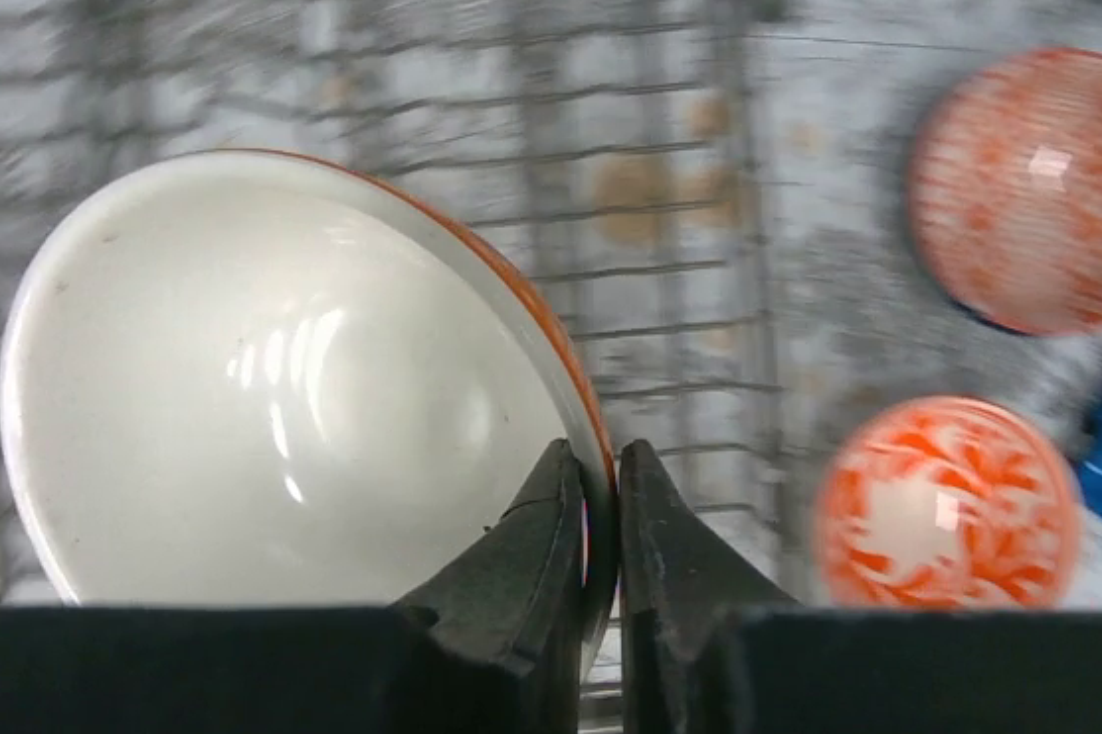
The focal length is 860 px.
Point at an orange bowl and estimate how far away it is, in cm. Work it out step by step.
Pixel: (1057, 184)
Edges: (1011, 57), (1098, 328)
Span in the image = √((1098 - 1011)² + (328 - 57)²) = 285 px
Actual span ≈ 11.9 cm
Distance = focal length × actual span / span in the image = 860 × 11.9 / 285 = 35.9 cm
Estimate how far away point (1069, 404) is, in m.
0.424
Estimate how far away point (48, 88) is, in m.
0.405
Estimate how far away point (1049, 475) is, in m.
0.370
